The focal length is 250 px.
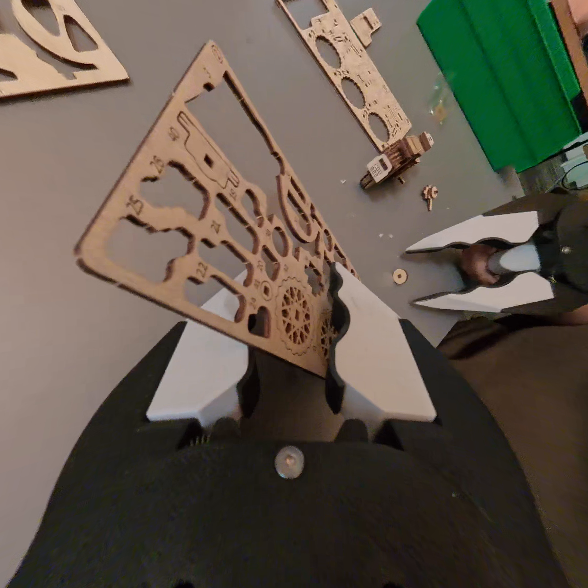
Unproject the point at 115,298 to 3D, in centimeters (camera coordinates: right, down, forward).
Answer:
(-8.4, 0.2, 11.6)

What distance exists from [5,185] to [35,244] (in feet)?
0.087

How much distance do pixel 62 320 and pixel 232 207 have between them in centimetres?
9.0

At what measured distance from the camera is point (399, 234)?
24.9 cm

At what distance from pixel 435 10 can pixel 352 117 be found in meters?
0.286

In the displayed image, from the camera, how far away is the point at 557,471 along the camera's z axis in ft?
0.659

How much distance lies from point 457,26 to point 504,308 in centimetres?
41.3

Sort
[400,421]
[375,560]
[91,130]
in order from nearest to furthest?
[375,560] → [400,421] → [91,130]

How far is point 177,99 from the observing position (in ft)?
0.215

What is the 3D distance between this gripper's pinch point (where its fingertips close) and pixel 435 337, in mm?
188

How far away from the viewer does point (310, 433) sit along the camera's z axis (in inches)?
6.21

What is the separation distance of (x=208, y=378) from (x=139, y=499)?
0.030 m

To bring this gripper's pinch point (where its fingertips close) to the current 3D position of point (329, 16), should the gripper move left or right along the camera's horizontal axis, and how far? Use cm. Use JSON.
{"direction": "right", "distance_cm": 3.5}

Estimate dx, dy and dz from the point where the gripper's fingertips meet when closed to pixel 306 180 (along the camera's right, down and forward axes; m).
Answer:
(0.010, -0.075, 0.043)

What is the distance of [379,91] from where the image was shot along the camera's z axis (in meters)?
0.272

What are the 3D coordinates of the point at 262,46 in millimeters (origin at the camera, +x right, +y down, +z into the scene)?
(-25, -196, 195)

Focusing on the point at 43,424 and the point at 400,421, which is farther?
the point at 43,424

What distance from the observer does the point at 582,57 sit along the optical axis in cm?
100.3

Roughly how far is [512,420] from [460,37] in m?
0.498

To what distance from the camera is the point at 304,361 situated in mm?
101

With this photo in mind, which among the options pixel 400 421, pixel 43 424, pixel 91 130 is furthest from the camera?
pixel 91 130

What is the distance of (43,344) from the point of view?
10.1 centimetres

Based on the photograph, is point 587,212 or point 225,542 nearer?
point 225,542

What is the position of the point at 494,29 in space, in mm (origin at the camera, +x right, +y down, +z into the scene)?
(266, -350, 327)

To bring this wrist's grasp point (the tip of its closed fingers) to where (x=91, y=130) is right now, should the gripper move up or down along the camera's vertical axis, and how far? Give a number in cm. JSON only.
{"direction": "up", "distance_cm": 6.7}

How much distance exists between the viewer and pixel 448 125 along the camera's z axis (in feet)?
1.195
